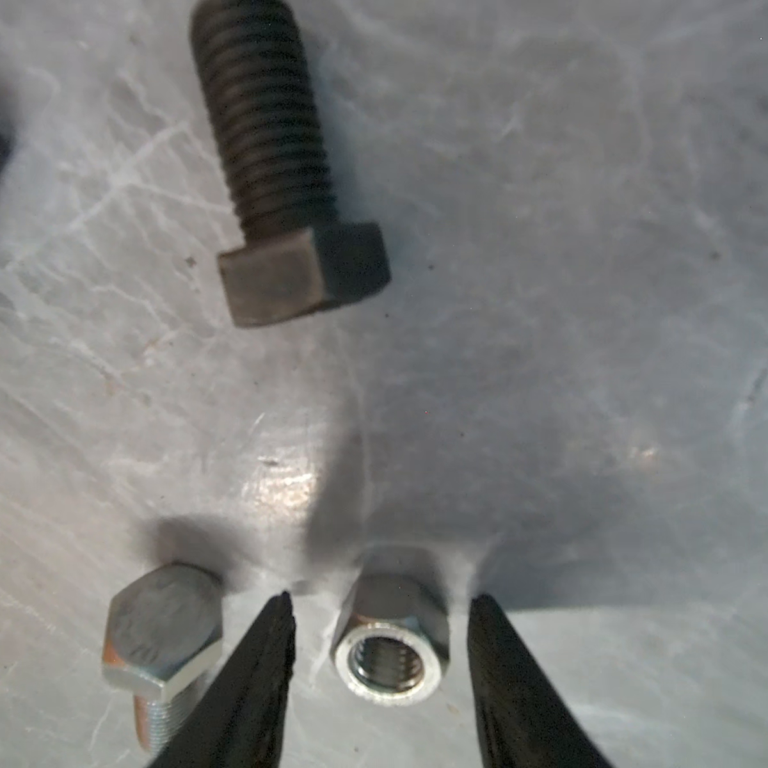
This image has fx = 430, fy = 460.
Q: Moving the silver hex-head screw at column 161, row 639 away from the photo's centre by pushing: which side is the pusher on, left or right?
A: right
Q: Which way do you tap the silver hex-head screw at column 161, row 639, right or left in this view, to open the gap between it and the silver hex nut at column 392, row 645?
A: left
